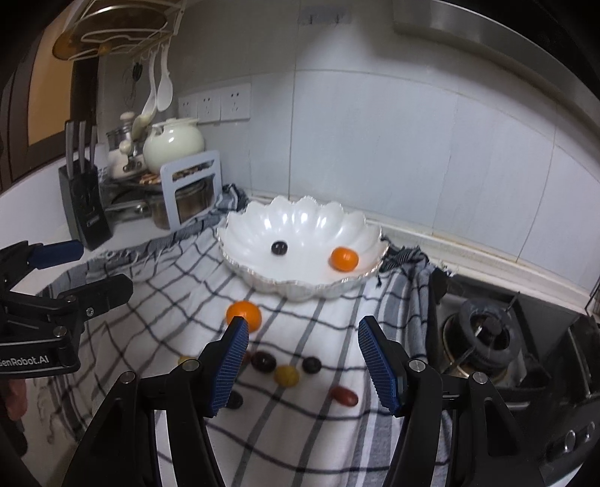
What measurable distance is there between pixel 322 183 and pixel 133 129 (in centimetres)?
48.9

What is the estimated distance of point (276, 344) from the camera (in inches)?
10.60

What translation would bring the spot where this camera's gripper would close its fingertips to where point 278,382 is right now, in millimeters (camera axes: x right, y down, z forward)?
(-27, 96, 89)

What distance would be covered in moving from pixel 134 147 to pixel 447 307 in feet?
2.52

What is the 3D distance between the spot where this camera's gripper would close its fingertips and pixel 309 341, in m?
0.16

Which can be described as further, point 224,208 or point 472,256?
point 224,208

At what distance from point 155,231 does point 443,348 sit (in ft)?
2.09

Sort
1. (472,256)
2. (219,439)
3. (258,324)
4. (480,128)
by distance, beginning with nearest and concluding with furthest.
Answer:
1. (219,439)
2. (258,324)
3. (480,128)
4. (472,256)

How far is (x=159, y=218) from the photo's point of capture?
482 mm

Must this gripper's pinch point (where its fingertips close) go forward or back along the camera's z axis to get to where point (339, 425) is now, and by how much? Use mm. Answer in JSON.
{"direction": "forward", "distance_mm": 56}

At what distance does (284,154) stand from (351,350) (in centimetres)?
42.1

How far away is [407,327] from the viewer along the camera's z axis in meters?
0.27

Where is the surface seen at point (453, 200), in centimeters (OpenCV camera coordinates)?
(30.8, -11.7, 39.4)

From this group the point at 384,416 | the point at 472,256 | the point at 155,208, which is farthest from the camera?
the point at 155,208

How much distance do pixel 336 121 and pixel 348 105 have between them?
0.04m

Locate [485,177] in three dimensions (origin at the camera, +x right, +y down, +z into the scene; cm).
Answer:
(36.7, -16.1, 33.7)

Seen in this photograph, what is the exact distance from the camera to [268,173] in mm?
520

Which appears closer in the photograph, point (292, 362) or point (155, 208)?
point (292, 362)

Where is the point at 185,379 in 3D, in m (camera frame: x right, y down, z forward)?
(-0.041, 0.042, 0.065)

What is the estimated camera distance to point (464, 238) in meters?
0.42

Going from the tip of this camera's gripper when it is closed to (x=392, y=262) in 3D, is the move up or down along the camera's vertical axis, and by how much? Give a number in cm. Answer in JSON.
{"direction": "up", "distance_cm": 2.8}

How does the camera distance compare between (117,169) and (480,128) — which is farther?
(117,169)

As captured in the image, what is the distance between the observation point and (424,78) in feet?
0.95

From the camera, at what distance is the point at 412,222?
1.493ft

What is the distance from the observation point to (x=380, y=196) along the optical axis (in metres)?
0.46

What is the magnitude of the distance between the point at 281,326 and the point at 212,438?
0.17m

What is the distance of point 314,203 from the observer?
19.29 inches
